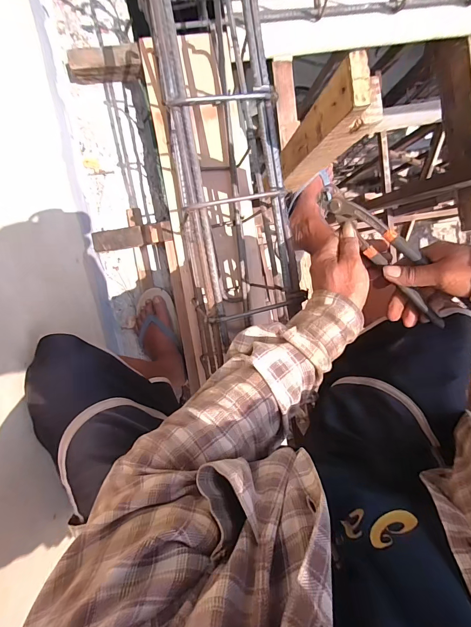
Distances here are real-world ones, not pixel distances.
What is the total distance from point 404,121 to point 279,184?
5.552ft

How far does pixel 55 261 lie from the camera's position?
22.46 inches

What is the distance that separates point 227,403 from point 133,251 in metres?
0.64

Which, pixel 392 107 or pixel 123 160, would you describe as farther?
pixel 392 107

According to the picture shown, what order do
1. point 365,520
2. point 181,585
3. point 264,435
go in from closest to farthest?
point 181,585, point 365,520, point 264,435

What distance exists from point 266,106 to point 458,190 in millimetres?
787

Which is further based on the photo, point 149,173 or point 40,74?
point 149,173

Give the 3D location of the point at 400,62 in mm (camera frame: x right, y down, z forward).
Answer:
(881, -1339, 1741)

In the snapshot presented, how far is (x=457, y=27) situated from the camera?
2.706 feet

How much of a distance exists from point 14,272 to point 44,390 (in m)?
0.17

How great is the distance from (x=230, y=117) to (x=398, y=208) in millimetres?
1448

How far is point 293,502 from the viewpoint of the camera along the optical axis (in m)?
0.23

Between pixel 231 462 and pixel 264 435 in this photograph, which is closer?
pixel 231 462

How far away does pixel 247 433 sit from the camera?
0.31 meters

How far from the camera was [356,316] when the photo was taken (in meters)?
0.36

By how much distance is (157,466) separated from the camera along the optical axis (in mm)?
281

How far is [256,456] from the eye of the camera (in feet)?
1.06

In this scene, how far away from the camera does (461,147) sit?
36.03 inches

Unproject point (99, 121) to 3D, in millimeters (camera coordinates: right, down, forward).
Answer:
(-332, -471, 798)

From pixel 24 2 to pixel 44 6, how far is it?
138 mm

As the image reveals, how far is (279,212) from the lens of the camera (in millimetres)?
473

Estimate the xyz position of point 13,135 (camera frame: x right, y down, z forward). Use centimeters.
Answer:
(-33.6, -27.0, 49.5)

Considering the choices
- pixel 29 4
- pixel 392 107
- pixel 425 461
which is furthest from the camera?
pixel 392 107
